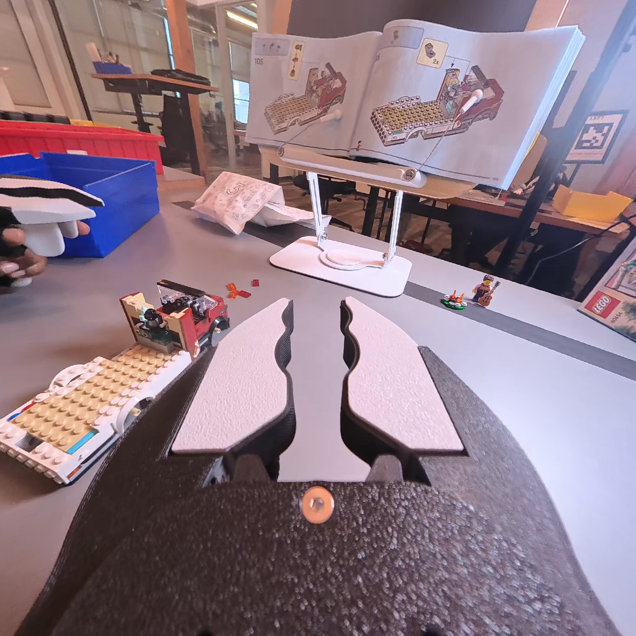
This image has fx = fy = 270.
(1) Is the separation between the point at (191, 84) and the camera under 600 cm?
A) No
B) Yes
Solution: B
